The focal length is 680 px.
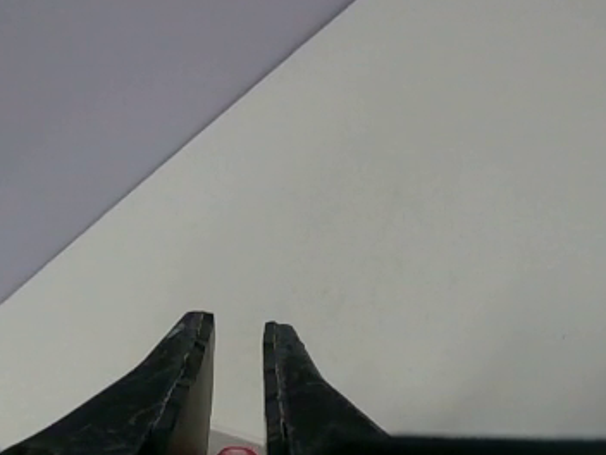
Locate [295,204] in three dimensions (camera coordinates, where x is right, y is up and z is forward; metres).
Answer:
(-0.005, 0.015, 0.438)

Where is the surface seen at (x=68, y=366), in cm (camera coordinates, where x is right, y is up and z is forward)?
(-14.5, -8.5, 40.5)

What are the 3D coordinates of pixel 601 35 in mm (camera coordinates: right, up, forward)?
(199, 127, 467)

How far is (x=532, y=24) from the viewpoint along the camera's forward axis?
1.587ft

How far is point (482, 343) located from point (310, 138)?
0.601ft

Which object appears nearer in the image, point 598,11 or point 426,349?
point 426,349

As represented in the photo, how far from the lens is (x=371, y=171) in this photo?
17.36 inches

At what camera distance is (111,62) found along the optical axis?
403 millimetres

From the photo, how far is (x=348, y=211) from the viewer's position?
0.428m

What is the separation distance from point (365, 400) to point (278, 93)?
23.8cm

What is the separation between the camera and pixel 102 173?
0.443 meters

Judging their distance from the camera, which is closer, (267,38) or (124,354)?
(124,354)

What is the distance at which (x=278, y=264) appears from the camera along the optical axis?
16.39 inches

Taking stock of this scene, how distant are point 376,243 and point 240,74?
16.7 centimetres

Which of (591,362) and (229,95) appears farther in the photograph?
(229,95)

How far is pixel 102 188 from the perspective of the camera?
0.451m

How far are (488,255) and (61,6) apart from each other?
273 mm

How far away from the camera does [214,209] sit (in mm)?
448

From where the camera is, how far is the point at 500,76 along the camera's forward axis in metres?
0.464

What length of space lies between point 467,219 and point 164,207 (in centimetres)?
19.8

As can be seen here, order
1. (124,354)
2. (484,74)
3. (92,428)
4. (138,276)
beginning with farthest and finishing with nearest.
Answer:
(484,74)
(138,276)
(124,354)
(92,428)

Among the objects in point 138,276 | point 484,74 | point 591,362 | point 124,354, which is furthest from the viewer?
point 484,74

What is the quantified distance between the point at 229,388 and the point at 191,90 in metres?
0.206
